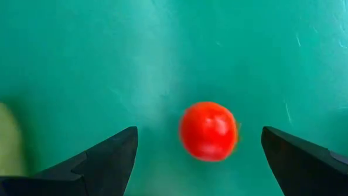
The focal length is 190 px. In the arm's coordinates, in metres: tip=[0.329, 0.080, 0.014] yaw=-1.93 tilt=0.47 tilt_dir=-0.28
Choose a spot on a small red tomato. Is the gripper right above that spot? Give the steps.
Small red tomato: at (208, 130)
Where the gripper would land: (204, 136)
Error right in the picture ≈ 0.002 m
Error up in the picture ≈ 0.004 m
Picture right, in the arm's axes = (cos(yaw), sin(yaw)) = (cos(-1.93), sin(-1.93)) = (-0.352, -0.936)
Picture up, in the arm's axes = (-sin(yaw), cos(yaw)) = (0.936, -0.352)
Move = error right × picture right + error up × picture up = 0.002 × (-0.352, -0.936) + 0.004 × (0.936, -0.352) = (0.003, -0.003) m
Goal = tip + move = (0.329, 0.080) + (0.003, -0.003) = (0.332, 0.077) m
Distance to move = √(0.003² + (-0.003)²) = 0.004 m
Lined up (within 0.02 m)? 0.004 < 0.02, so yes
